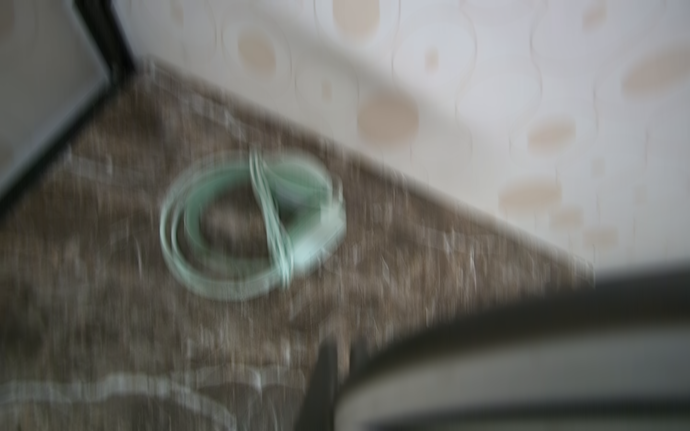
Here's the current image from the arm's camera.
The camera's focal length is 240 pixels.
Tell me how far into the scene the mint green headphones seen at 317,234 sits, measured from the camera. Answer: 0.293 m.
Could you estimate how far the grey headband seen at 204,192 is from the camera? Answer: 0.318 m.
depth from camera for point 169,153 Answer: 0.355 m.
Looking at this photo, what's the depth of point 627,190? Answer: 0.422 m.
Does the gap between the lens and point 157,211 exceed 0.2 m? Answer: Yep.
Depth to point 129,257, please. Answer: 0.295 m.
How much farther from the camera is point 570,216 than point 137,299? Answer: 0.226 m.
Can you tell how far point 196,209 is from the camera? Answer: 0.309 m.
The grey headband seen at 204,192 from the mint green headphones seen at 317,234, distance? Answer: 0.162 m.
